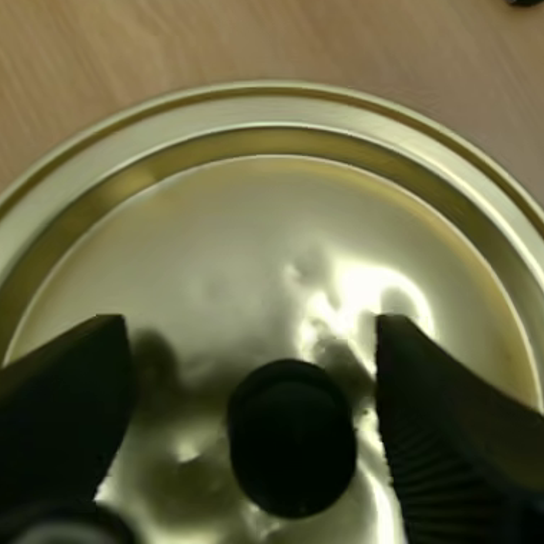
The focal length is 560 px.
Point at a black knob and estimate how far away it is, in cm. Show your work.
Pixel: (291, 435)
Edges: (229, 444), (355, 433)
Apparent size = sqrt((355 - 229)**2 + (444 - 433)**2) = 126 px
Actual size ~ 2.6 cm
Depth = focal length * actual size / apparent size = 560 * 2.6 / 126 = 11.6 cm
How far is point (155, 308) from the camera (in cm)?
13.7
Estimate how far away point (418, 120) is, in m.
0.151
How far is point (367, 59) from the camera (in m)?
0.236
